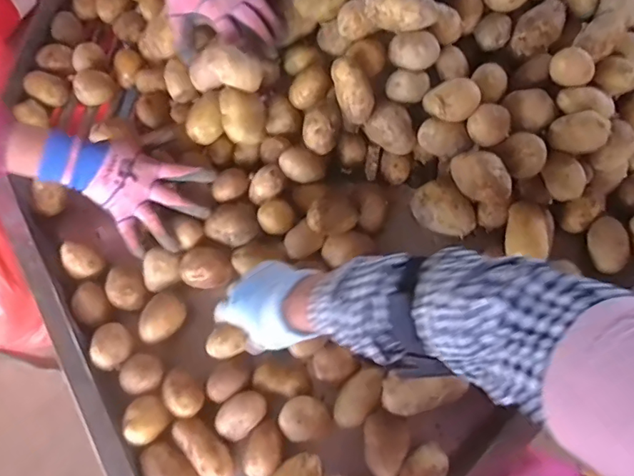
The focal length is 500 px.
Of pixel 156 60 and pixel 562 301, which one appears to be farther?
pixel 156 60

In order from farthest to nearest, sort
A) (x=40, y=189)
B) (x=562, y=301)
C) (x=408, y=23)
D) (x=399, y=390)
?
(x=40, y=189), (x=408, y=23), (x=399, y=390), (x=562, y=301)

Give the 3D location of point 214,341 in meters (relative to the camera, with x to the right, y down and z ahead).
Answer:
(-0.113, 0.115, 0.571)

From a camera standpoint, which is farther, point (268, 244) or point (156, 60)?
point (156, 60)

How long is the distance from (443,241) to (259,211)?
0.790 feet

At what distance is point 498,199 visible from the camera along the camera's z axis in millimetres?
564

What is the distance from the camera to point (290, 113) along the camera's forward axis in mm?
666

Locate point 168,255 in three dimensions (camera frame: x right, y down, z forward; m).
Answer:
(-0.182, 0.021, 0.631)

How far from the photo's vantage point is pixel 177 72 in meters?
0.678

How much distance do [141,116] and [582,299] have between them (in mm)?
614

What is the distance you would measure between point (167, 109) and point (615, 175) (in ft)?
2.001

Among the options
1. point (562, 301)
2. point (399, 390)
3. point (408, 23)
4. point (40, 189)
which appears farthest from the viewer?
point (40, 189)

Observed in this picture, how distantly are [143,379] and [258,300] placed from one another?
189 mm

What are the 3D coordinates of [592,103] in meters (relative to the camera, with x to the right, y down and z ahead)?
(0.328, -0.161, 0.578)

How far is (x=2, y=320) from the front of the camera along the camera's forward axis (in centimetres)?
106.8

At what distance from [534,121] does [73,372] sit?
609mm

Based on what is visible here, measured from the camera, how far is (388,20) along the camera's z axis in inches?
23.33

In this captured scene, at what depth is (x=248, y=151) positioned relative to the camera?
0.668 metres

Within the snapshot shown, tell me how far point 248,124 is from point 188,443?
373 millimetres

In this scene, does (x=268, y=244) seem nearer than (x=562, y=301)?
No

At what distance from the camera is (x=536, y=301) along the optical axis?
0.310 meters

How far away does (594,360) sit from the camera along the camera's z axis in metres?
0.247

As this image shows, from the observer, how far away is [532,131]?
0.600m
